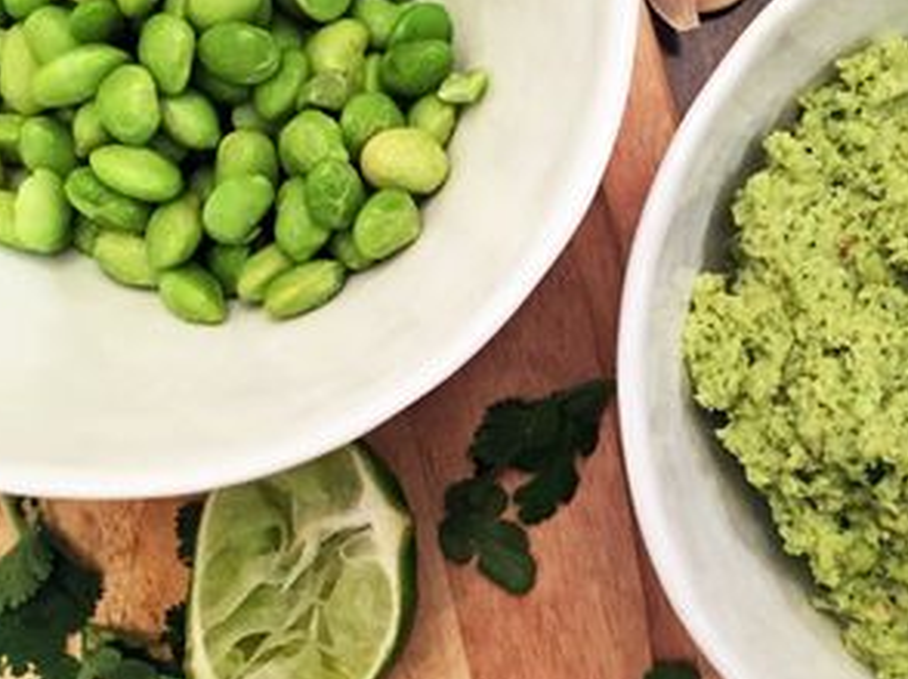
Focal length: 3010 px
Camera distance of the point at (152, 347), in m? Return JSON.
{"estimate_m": 0.48}

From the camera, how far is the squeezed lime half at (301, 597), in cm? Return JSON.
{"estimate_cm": 52}

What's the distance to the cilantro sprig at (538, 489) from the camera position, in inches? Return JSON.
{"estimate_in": 20}

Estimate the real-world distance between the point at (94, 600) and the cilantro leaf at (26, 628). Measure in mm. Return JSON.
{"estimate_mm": 14}

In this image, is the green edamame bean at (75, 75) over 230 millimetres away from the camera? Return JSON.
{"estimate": true}

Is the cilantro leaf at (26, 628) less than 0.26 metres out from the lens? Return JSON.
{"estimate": false}

